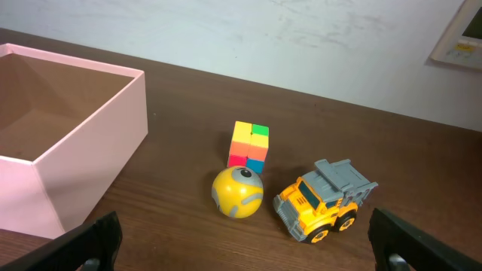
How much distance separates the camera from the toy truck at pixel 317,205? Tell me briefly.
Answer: 25.0 cm, roughly.
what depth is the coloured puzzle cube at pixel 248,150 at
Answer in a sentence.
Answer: It's 32.4 cm away.
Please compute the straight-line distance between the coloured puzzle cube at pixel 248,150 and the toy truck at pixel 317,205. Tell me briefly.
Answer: 11.3 cm or so.
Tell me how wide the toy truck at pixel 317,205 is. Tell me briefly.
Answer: Around 10.6 cm, I'd say.
